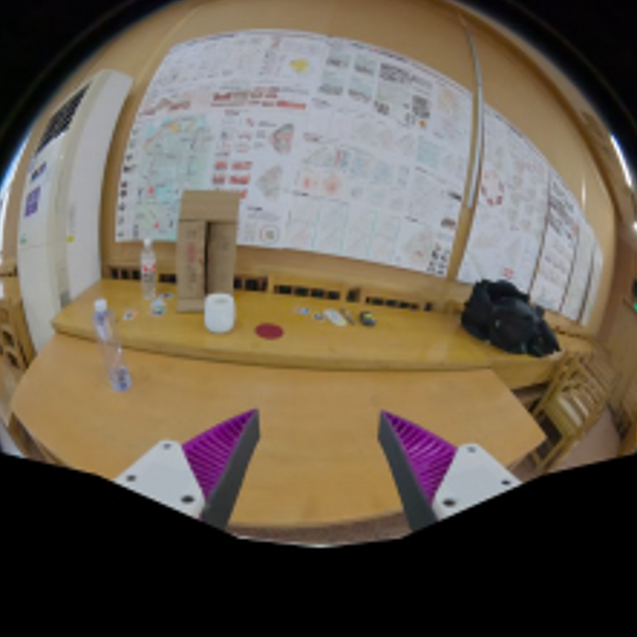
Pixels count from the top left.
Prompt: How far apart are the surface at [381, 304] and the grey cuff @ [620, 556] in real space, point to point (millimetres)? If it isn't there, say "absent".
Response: absent

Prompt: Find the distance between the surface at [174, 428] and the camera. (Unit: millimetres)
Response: Around 436 mm.

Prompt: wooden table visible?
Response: yep

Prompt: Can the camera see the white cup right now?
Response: yep

